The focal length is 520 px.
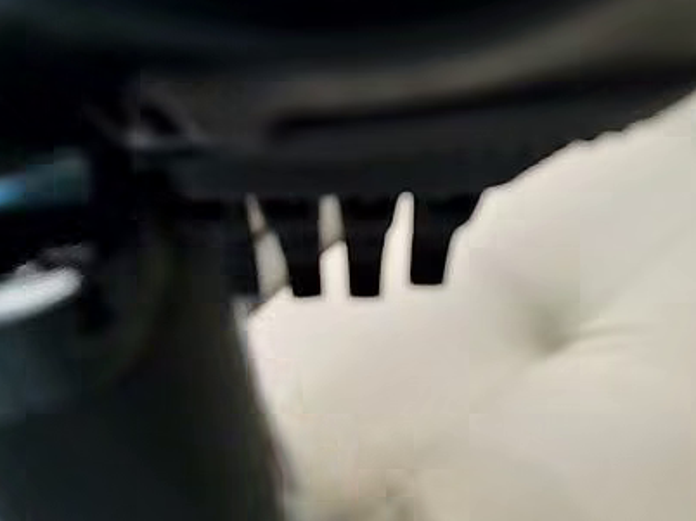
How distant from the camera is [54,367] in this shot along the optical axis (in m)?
0.064

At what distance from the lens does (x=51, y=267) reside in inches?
2.56

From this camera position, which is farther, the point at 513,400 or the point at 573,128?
the point at 513,400

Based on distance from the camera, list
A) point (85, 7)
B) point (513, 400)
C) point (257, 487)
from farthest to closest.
point (513, 400) → point (257, 487) → point (85, 7)

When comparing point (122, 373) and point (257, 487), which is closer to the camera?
point (122, 373)

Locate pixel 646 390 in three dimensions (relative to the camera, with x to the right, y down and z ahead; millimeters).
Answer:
(206, 90, 353)

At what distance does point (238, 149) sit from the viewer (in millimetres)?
64

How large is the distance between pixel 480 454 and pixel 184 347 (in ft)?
1.016

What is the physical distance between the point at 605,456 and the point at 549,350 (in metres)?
0.080

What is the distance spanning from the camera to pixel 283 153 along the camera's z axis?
0.215ft

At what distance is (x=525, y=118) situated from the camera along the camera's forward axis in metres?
0.064

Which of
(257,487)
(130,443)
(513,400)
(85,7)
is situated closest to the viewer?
(85,7)

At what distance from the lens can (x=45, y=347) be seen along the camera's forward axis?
6.2cm

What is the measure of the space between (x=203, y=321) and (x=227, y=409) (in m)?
0.017

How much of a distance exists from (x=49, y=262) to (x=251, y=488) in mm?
54

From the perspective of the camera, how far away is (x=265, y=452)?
0.316 feet

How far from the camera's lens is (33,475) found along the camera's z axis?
72mm

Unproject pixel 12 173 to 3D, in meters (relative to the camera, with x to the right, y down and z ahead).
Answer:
(-0.040, -0.010, 0.064)

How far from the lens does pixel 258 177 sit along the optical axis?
0.071 metres

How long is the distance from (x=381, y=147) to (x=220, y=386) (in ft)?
0.146

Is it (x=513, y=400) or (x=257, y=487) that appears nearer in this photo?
(x=257, y=487)

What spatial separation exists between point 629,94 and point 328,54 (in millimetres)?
37

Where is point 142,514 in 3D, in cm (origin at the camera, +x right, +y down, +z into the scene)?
(-3.3, 4.0, 8.1)
